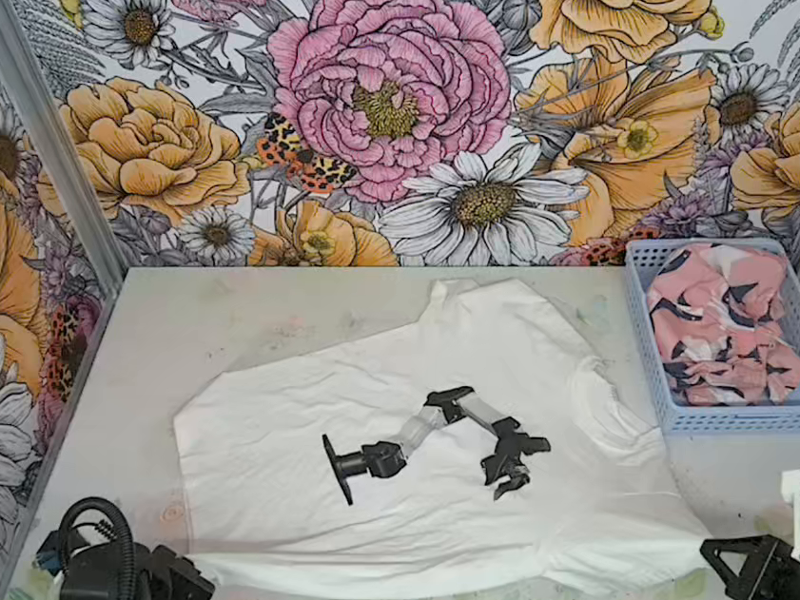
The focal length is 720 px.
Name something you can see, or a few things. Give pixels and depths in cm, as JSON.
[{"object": "pink patterned garment", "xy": [716, 309], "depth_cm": 111.2}]
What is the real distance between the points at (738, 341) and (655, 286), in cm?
14.9
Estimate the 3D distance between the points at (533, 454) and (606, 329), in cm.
28.4
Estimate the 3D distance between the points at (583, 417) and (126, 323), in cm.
72.8
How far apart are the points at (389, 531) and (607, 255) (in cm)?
63.3
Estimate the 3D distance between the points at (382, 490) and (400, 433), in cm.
9.3
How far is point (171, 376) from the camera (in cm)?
109.7
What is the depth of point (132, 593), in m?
0.51
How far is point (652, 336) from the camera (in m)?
1.05
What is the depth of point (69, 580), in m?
0.51
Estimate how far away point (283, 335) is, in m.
1.15
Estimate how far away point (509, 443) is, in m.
1.01
